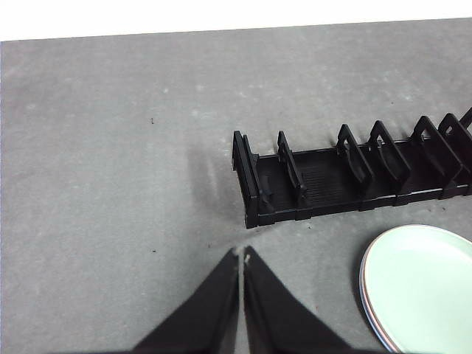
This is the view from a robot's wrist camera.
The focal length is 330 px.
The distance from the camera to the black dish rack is 50.6 centimetres.
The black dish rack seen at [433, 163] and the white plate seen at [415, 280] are 18.1 centimetres apart.
